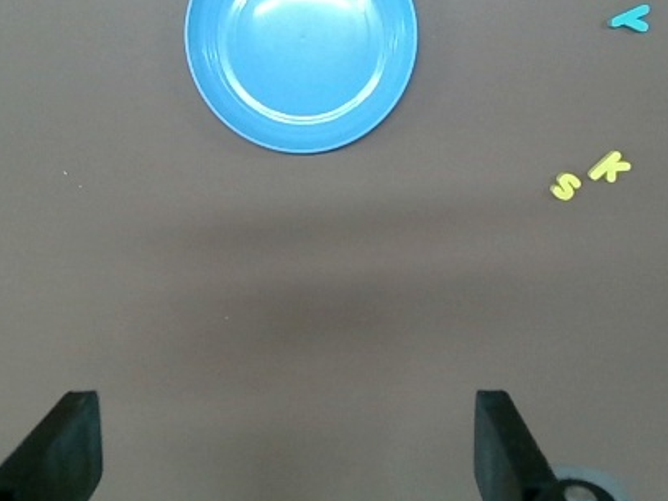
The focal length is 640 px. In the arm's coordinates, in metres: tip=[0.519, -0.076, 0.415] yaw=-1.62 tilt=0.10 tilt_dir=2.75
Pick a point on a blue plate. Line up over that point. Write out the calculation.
Blue plate: pixel (301, 17)
Spot straight below the gripper: (334, 147)
Offset right in the image ~ -0.028 m
Offset up in the image ~ 0.116 m
Image right, in the arm's axes = (cos(yaw), sin(yaw)) = (cos(-1.62), sin(-1.62)) = (-0.049, -0.999)
Image up, in the arm's axes = (-sin(yaw), cos(yaw)) = (0.999, -0.049)
Move = offset right * image right + offset up * image up = -0.028 * (-0.049, -0.999) + 0.116 * (0.999, -0.049) = (0.117, 0.022) m
New position = tip + move = (0.519, -0.076) + (0.117, 0.022) = (0.636, -0.054) m
Distance to move = sqrt(0.117**2 + 0.022**2) = 0.119 m
Lined up before the move (within 0.02 m)? 0.119 >= 0.02, so no
